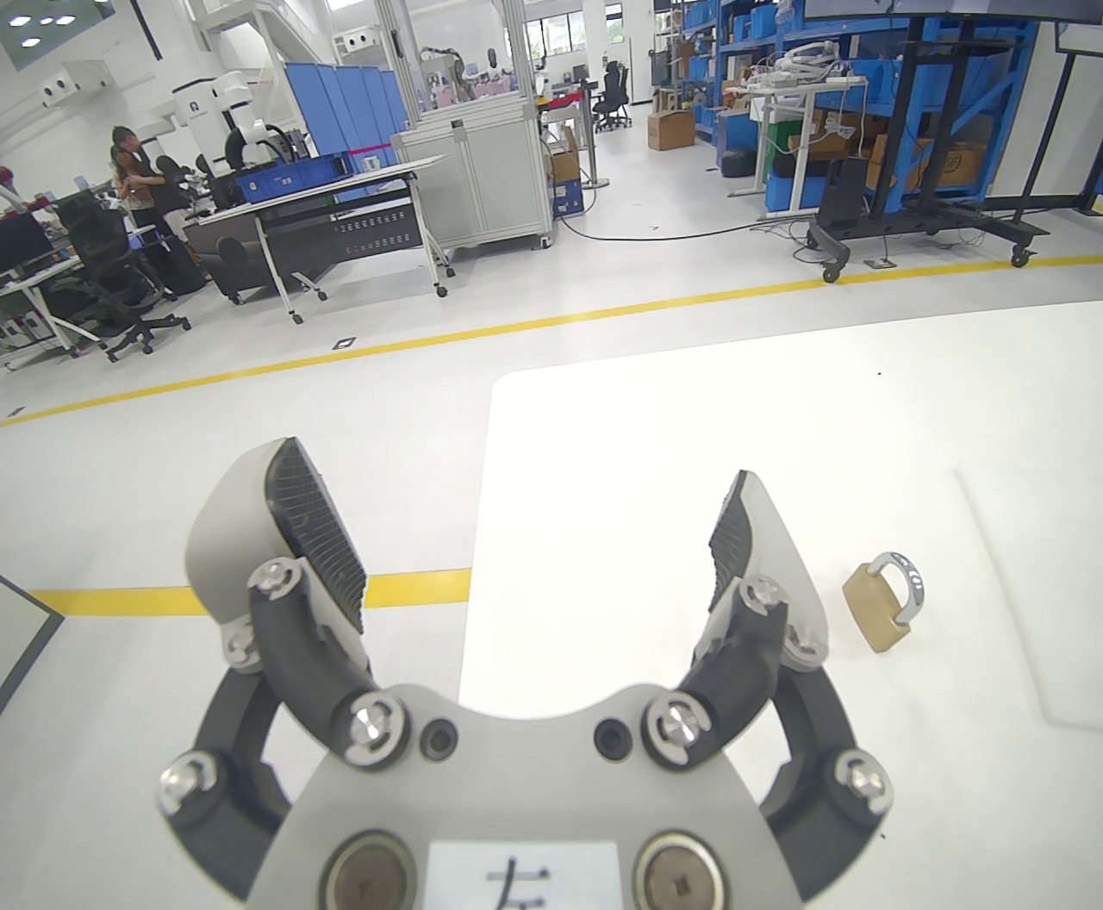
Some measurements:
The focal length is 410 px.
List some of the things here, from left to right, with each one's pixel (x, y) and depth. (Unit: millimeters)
black office chair: [115, 285], 3053 mm
blue plastic bin: [278, 181], 2475 mm
white folding table: [351, 229], 2803 mm
cardboard box: [564, 163], 3410 mm
blue plastic bin: [568, 200], 3608 mm
white folding table: [605, 484], 371 mm
black office chair: [609, 109], 5733 mm
cardboard box: [668, 130], 5019 mm
blue plastic bin: [741, 23], 3770 mm
blue plastic bin: [763, 18], 3146 mm
white folding table: [772, 98], 2572 mm
blue plastic bin: [778, 190], 2725 mm
cardboard box: [822, 146], 2382 mm
black rolling tv stand: [844, 214], 2015 mm
brass padlock: [883, 621], 233 mm
cardboard box: [963, 163], 2051 mm

